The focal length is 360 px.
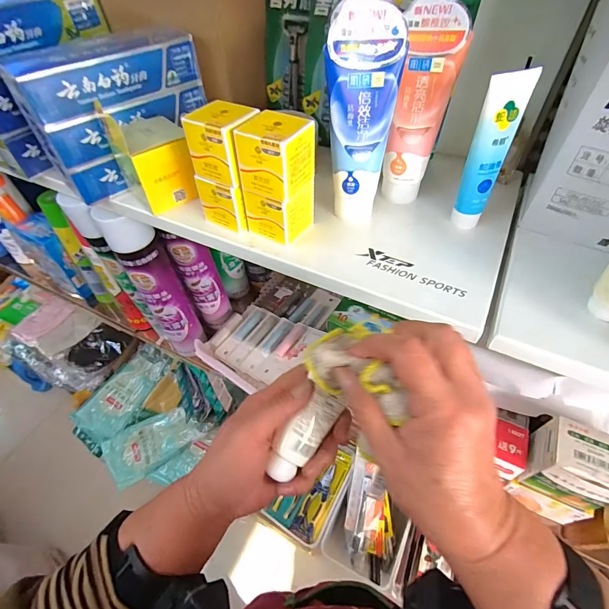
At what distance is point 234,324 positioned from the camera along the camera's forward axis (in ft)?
2.27

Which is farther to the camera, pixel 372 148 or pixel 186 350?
pixel 186 350

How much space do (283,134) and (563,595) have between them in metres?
0.34

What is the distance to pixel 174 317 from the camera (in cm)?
61.6

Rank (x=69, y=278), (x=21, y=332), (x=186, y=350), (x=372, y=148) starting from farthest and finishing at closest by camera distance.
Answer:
1. (x=21, y=332)
2. (x=69, y=278)
3. (x=186, y=350)
4. (x=372, y=148)

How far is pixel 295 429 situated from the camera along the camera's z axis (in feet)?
0.89

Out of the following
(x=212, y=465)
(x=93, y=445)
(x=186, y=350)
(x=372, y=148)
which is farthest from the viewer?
(x=93, y=445)

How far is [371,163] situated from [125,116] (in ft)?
0.90

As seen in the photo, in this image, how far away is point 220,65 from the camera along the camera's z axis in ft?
1.43

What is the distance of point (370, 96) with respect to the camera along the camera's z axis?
0.31 meters

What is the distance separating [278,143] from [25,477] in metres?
1.68

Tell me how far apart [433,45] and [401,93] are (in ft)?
0.14

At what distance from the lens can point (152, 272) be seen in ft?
1.75

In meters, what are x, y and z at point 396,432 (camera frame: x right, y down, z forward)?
(0.056, 0.078, 0.217)

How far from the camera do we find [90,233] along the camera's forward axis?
50.2cm

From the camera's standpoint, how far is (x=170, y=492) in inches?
10.80

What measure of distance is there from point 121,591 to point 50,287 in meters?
0.92

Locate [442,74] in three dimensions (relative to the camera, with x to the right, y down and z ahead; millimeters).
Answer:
(125, -208, 323)

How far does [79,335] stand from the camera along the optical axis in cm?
124.4

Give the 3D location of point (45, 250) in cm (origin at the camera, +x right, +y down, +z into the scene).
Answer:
(-52.4, -10.9, 72.4)

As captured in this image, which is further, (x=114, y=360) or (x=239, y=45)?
(x=114, y=360)

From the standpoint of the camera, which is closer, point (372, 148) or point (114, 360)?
point (372, 148)

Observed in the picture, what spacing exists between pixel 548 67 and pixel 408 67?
178 millimetres
